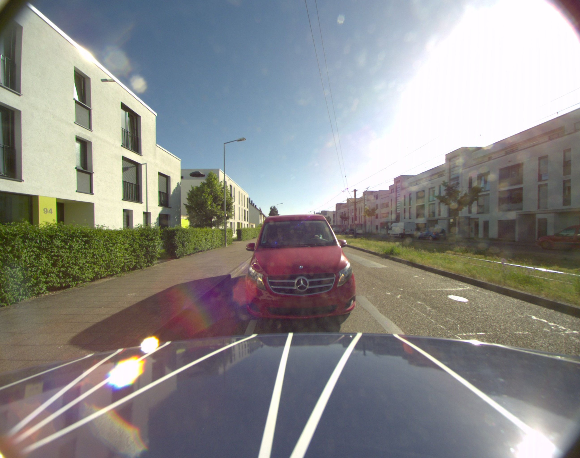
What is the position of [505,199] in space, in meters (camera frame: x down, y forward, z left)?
(-3.86, 24.52, -25.80)

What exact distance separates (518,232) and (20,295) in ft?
103

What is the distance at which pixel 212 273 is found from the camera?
733 centimetres

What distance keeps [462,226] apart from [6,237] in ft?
117

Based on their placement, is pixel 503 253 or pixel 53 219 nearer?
pixel 53 219

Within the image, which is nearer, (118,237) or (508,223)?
(118,237)

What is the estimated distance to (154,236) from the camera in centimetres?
763

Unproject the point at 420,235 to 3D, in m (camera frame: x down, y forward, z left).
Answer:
(0.55, 27.49, -17.42)

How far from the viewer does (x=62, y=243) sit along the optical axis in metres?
4.63

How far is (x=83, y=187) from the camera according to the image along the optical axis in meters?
8.80

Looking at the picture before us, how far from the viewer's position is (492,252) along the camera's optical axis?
12857 millimetres

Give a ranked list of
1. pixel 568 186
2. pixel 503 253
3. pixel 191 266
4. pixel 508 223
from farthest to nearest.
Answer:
pixel 508 223 → pixel 568 186 → pixel 503 253 → pixel 191 266

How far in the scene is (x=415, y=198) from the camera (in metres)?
40.5

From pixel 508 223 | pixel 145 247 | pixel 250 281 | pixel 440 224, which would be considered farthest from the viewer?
pixel 440 224

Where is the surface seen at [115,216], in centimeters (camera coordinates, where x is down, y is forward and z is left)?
(-75, 1040, 896)

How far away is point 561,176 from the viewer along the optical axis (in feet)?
62.1

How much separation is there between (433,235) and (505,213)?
8102 millimetres

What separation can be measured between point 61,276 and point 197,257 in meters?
6.24

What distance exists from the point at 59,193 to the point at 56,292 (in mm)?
5568

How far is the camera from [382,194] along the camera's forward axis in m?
58.3

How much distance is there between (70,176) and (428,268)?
1421cm

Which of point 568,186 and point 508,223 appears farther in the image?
point 508,223

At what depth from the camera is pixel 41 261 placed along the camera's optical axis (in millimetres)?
4289
